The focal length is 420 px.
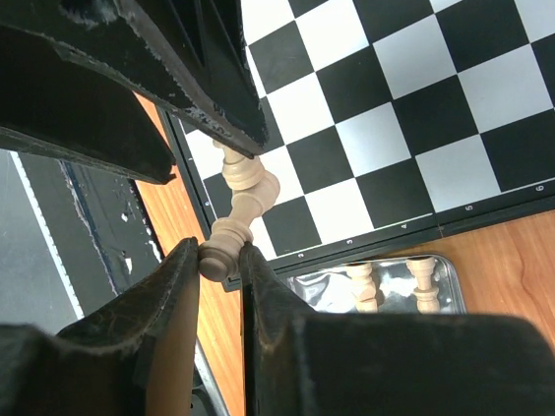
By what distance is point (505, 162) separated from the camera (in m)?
0.243

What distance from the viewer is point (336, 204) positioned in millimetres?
280

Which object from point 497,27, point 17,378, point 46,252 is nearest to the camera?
point 17,378

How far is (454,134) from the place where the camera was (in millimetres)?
249

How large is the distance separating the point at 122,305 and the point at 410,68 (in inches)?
8.65

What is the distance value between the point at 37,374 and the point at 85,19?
0.185ft

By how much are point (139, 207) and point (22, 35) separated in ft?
0.882

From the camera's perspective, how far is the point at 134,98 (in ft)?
0.458

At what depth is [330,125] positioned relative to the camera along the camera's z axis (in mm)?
271

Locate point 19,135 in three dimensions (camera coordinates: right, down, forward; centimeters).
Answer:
(-6.6, -1.9, 10.1)

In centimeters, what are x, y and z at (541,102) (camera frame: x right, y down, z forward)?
(13.7, -5.5, 23.2)

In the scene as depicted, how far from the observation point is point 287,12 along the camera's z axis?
10.48 inches

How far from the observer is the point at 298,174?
0.285 metres

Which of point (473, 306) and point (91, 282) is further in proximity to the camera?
point (91, 282)

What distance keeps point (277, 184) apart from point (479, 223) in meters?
0.146

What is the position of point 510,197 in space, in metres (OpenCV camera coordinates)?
(0.128, -0.006, 0.245)

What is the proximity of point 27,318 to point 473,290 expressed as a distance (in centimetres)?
44.0

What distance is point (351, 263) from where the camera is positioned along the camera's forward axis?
29.2cm

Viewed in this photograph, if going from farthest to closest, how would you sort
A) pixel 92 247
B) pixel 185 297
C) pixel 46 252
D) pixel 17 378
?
pixel 46 252, pixel 92 247, pixel 185 297, pixel 17 378

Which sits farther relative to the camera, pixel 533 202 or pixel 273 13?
pixel 273 13

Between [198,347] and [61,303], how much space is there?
6.39 inches

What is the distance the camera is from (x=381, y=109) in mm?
259

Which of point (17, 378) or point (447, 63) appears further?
point (447, 63)
